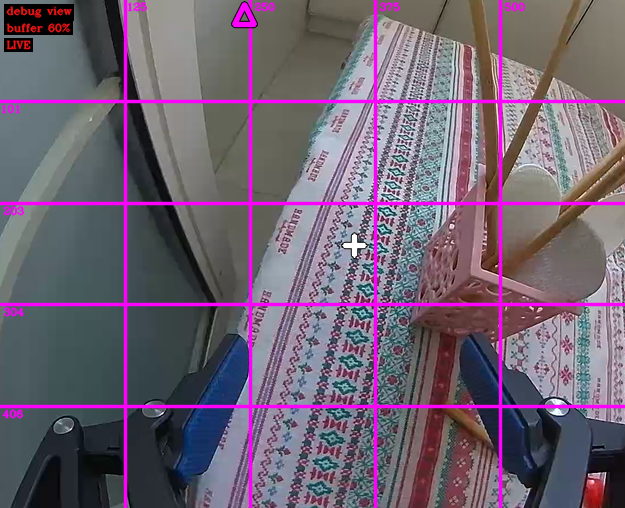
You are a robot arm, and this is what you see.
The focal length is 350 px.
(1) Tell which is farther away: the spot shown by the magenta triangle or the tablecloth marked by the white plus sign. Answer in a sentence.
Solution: Between the spot shown by the magenta triangle and the tablecloth marked by the white plus sign, the greater distance from the camera belongs to the spot shown by the magenta triangle.
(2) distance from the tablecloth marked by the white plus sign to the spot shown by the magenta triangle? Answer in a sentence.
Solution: As the crow flies, the tablecloth marked by the white plus sign to the spot shown by the magenta triangle is 53.9 cm.
